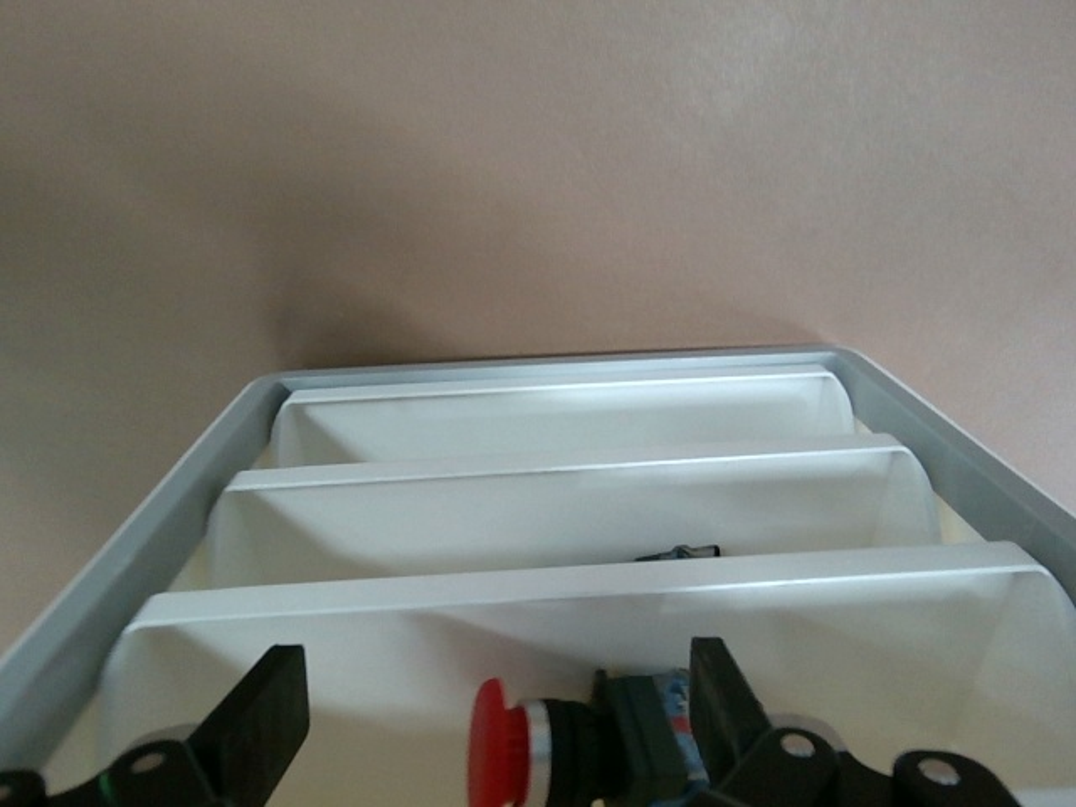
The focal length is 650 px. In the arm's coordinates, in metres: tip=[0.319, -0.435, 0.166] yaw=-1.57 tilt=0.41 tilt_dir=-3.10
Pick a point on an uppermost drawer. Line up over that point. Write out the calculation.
Uppermost drawer: pixel (590, 590)
Going straight down, the gripper lands at: (503, 620)
Offset right in the image ≈ 0.023 m
Offset up in the image ≈ 0.007 m
Image right, in the arm's axes = (cos(yaw), sin(yaw)) = (cos(-1.57), sin(-1.57)) = (0.001, -1.000)
Image up, in the arm's axes = (-sin(yaw), cos(yaw)) = (1.000, 0.001)
Move = offset right * image right + offset up * image up = 0.023 * (0.001, -1.000) + 0.007 * (1.000, 0.001) = (0.007, -0.023) m
New position = tip + move = (0.319, -0.435) + (0.007, -0.023) = (0.326, -0.458) m
Distance to move = sqrt(0.007^2 + (-0.023)^2) = 0.024 m
Already lined up (within 0.02 m)? 0.024 >= 0.02, so no
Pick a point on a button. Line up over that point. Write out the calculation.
Button: pixel (555, 747)
Going straight down, the gripper lands at: (503, 620)
Offset right in the image ≈ 0.013 m
Offset up in the image ≈ -0.024 m
Image right, in the arm's axes = (cos(yaw), sin(yaw)) = (cos(-1.57), sin(-1.57)) = (0.001, -1.000)
Image up, in the arm's axes = (-sin(yaw), cos(yaw)) = (1.000, 0.001)
Move = offset right * image right + offset up * image up = 0.013 * (0.001, -1.000) + (-0.024) * (1.000, 0.001) = (-0.024, -0.013) m
New position = tip + move = (0.319, -0.435) + (-0.024, -0.013) = (0.295, -0.448) m
Distance to move = sqrt((-0.024)^2 + (-0.013)^2) = 0.027 m
Already lined up (within 0.02 m)? 0.027 >= 0.02, so no
